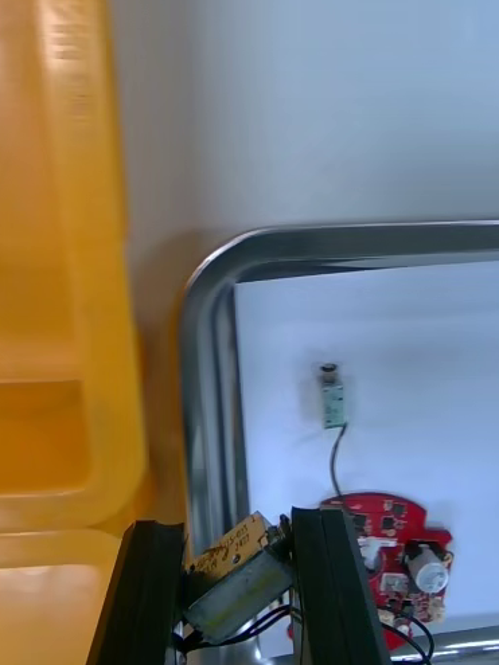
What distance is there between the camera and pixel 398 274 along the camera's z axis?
0.220 meters

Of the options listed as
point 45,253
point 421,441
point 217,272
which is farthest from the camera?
point 421,441

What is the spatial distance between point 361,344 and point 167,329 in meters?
0.083

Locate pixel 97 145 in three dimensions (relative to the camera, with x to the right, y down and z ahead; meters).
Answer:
(-0.039, -0.048, 0.130)

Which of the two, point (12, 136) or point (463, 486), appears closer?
point (12, 136)

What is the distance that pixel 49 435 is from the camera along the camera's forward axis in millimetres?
197

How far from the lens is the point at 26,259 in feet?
0.675

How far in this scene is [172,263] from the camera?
8.38 inches

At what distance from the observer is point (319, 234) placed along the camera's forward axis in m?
0.182

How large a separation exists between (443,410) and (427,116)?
131 mm

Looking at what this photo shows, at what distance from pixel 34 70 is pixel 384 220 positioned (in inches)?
5.68

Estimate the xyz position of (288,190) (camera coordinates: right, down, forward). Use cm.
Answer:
(1.5, -5.6, 20.5)

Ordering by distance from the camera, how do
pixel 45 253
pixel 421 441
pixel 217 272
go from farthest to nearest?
pixel 421 441 → pixel 45 253 → pixel 217 272

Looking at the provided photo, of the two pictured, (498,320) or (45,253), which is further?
(498,320)

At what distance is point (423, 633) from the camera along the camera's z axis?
0.298 metres

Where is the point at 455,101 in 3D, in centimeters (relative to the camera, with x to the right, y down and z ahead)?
(8.0, -8.9, 19.7)

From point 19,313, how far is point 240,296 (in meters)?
0.090

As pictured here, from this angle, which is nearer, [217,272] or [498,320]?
[217,272]

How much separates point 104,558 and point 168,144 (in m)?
0.148

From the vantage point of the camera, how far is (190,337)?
0.195m

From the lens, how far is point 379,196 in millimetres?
209

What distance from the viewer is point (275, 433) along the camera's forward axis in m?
0.244

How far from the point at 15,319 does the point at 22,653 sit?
0.184 meters
